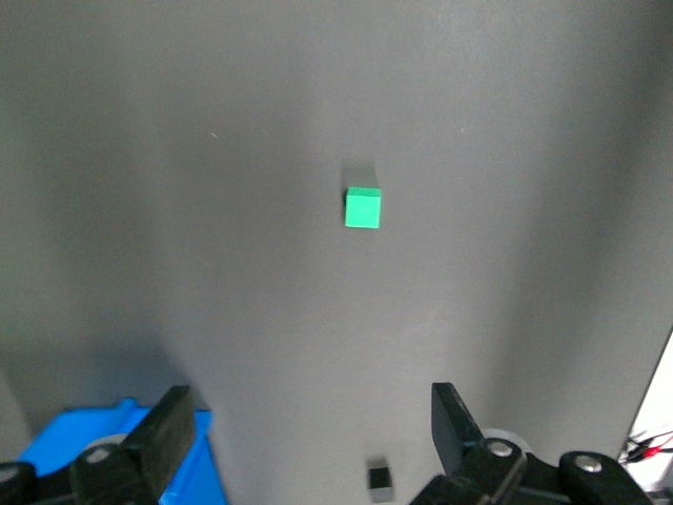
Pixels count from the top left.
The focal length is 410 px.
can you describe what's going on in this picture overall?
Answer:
a robot gripper with black fingers is looking down at a mostly bare grey surface. there's a small green cube near the middle, a small black cube near the bottom, and something bright blue in the lower left. some wires show at the right edge.
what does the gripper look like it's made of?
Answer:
it looks like black plastic or metal parts held together with metal screws.
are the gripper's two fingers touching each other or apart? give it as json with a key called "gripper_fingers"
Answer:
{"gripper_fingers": "apart"}
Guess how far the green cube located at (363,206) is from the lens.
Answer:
433 mm
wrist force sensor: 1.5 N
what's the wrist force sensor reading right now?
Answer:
the wrist force sensor is reading 1.5 N.
